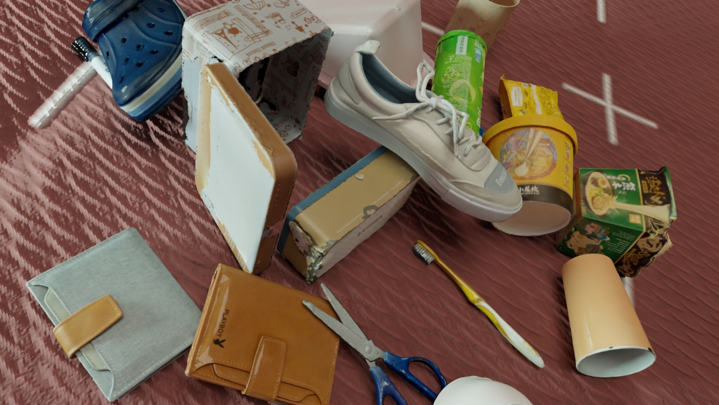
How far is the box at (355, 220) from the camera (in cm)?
55.6
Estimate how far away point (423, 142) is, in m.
0.491
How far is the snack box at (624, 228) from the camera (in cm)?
64.9
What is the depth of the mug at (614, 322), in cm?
58.1
